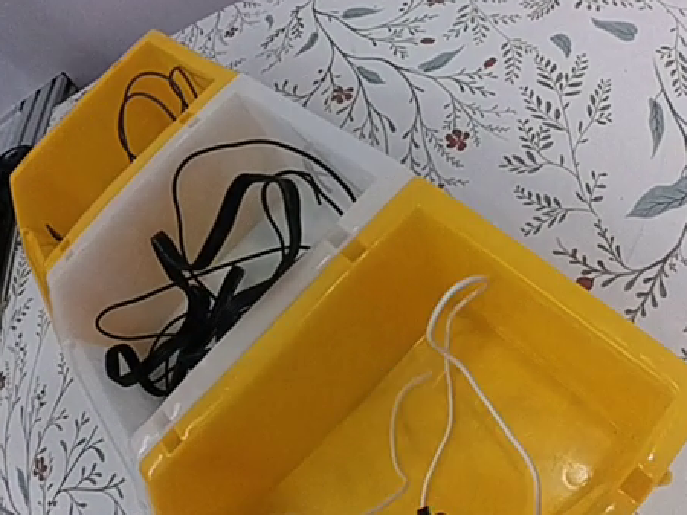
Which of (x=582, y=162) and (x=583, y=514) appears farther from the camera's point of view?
(x=582, y=162)

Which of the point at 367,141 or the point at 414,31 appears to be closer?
the point at 367,141

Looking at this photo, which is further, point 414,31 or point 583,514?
point 414,31

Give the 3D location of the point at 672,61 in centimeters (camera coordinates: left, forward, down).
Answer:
(-19.3, 24.9, -11.6)

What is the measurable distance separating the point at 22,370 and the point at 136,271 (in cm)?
16.9

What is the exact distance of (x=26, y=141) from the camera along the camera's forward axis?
494mm

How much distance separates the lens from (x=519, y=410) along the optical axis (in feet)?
0.651

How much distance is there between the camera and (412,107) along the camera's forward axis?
0.984ft

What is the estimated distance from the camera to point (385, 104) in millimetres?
310

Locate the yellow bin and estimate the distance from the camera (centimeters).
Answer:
(530, 411), 19.7 centimeters

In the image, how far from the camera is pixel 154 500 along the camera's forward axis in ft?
0.538

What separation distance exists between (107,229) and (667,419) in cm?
23.5

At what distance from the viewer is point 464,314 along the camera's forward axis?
0.219 meters

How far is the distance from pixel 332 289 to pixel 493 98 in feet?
0.585

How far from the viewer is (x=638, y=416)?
14.4 cm

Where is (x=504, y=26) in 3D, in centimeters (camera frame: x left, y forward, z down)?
(-10.5, 30.7, -15.1)

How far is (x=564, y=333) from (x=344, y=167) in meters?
0.103

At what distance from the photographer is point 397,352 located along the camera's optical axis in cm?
21.9
